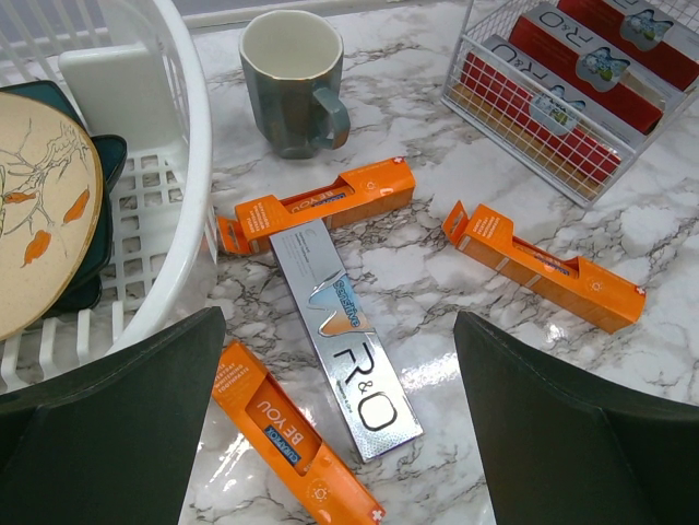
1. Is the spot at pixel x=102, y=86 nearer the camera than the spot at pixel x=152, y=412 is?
no
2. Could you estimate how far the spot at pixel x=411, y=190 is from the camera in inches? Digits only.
15.4
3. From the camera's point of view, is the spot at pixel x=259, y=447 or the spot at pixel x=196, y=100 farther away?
spot at pixel x=259, y=447
